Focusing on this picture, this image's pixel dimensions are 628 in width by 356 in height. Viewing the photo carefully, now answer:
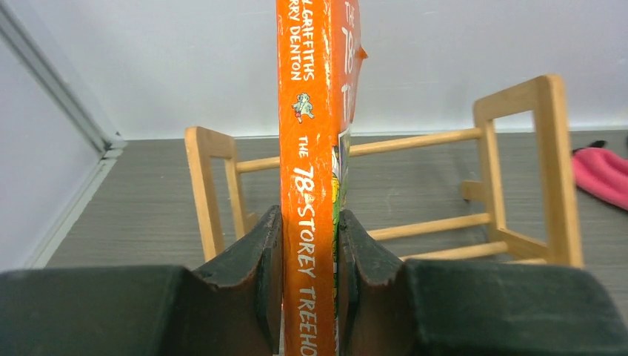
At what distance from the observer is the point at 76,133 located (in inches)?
26.19

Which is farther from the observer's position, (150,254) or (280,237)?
(150,254)

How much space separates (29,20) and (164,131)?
27.4 cm

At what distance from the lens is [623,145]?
548 millimetres

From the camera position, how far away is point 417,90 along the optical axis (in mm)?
578

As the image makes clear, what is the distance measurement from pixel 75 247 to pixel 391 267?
2.004 feet

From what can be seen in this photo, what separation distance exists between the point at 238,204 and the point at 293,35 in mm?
327

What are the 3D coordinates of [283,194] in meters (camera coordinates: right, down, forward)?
(-0.012, 0.006, 0.126)

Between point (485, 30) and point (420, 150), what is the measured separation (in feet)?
0.705

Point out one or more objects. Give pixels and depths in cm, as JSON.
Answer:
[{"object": "orange book", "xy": [307, 111], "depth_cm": 11.9}]

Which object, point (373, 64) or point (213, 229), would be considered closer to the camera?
point (213, 229)

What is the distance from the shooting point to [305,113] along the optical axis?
0.119 meters

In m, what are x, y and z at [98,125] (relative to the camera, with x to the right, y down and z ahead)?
(-0.465, -0.117, 0.685)

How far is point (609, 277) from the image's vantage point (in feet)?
1.325

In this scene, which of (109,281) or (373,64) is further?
(373,64)

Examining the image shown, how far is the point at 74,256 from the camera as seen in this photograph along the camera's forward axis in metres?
0.510

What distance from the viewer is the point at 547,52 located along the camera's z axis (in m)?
0.511

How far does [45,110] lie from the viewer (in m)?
0.597
